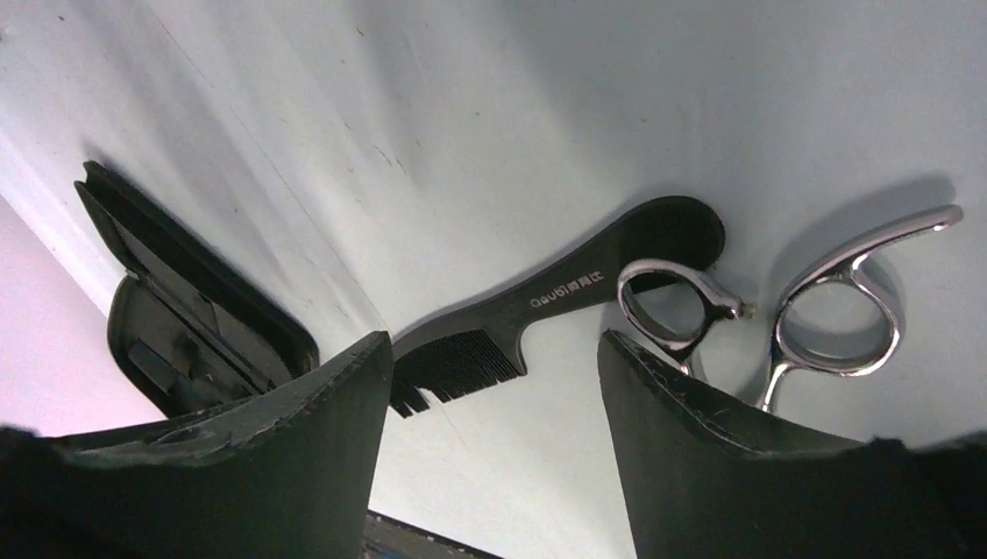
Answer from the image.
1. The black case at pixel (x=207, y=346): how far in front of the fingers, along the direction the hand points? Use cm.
12.6 cm
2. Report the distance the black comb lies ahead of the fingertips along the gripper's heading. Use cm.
2.4 cm
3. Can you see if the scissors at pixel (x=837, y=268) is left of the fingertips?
no
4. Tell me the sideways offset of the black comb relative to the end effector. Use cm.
1.5 cm left
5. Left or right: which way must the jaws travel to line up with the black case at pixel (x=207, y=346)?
left
